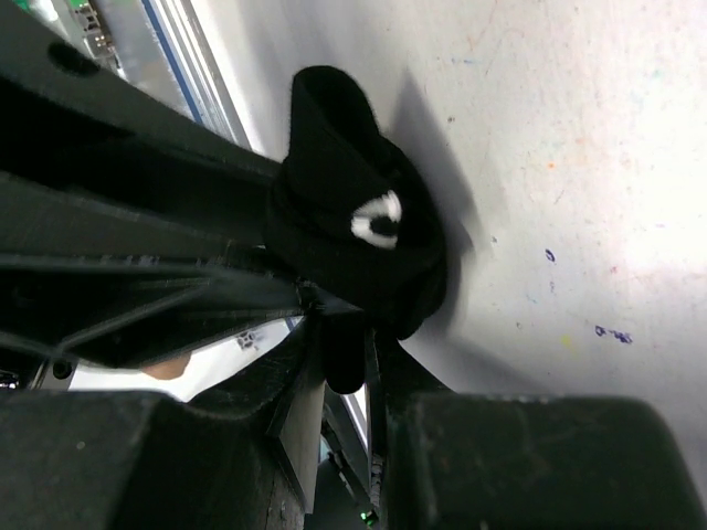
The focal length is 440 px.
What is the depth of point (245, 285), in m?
0.107
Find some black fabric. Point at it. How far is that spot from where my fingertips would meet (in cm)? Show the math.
Where the fingertips would meet: pixel (347, 316), depth ≈ 14.9 cm
Black fabric: pixel (339, 166), depth ≈ 8.7 cm
Forward = object depth - fingertip depth = 8.7 - 14.9 = -6.2 cm
Right of the fingertips ≈ 0.1 cm
Down from the fingertips ≈ -3.8 cm
Straight-line distance = √(forward² + right² + down²) = √((-6.2)² + 0.1² + (-3.8)²) = 7.3 cm
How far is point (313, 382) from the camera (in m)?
0.103
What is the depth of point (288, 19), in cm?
12.0
